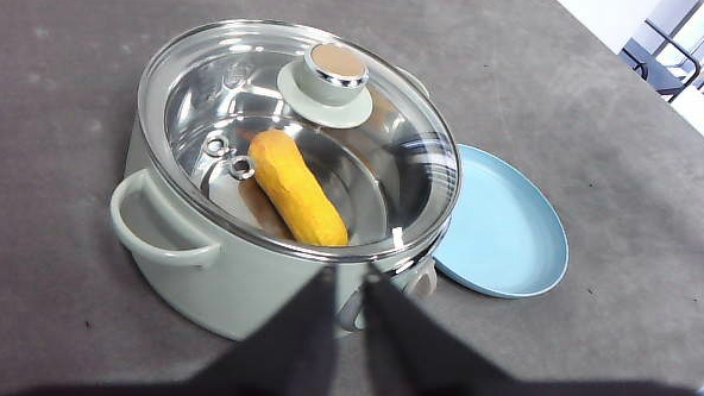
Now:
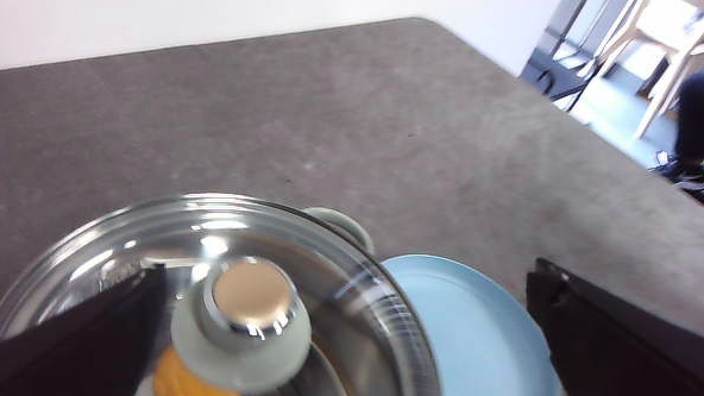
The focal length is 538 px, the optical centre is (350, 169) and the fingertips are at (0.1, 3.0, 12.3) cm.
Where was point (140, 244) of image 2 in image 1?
[263, 49]
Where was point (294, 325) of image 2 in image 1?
[361, 95]
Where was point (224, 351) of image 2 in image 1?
[310, 97]
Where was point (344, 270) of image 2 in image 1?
[399, 106]
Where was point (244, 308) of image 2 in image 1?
[330, 68]
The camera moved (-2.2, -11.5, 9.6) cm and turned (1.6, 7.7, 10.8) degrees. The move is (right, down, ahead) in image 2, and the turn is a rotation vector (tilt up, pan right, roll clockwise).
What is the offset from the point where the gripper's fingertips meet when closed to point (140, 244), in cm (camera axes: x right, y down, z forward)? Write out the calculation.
Match in image 1: (263, 49)
Lens distortion: small
Without the rotation = (263, 49) rotated by (-1.6, -7.7, -10.8) degrees = (167, 87)
Parallax in y = 87 − 244 = -157 px
Pixels from centre = 87 − 169 = -82 px
Depth = (focal length × move down − pixels from centre × move ahead) / parallax = (538 × (-11.5) − (-82) × 9.6) / (-157) = (-6187 − (-787.2)) / (-157) = -5399.8 / (-157) = 34.4 cm
Right of the camera = (x − centre x) × depth / focal length = (140 − 350) × 34.4 / 538 = -13.4 cm
Down from the camera = (y − centre y) × depth / focal length = (244 − 169) × 34.4 / 538 = 4.8 cm
Offset = (right, down, depth) − fingertips = (-13.4, 4.8, 34.4) − (0.1, 3.0, 12.3) = (-13.5, 1.8, 22.1) cm
Would closing now pinch that exact spot? no
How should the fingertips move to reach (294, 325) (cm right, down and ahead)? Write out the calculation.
Match in image 1: (361, 95)
Lens distortion: small
Without the rotation = (361, 95) rotated by (-1.6, -7.7, -10.8) degrees = (276, 116)
Parallax in y = 116 − 325 = -209 px
Pixels from centre = 116 − 169 = -53 px
Depth = (focal length × move down − pixels from centre × move ahead) / parallax = (538 × (-11.5) − (-53) × 9.6) / (-209) = (-6187 − (-508.8)) / (-209) = -5678.2 / (-209) = 27.2 cm
Right of the camera = (x − centre x) × depth / focal length = (294 − 350) × 27.2 / 538 = -2.8 cm
Down from the camera = (y − centre y) × depth / focal length = (325 − 169) × 27.2 / 538 = 7.9 cm
Offset = (right, down, depth) − fingertips = (-2.8, 7.9, 27.2) − (0.1, 3.0, 12.3) = (-2.9, 4.9, 14.9) cm
Would closing now pinch that exact spot? no
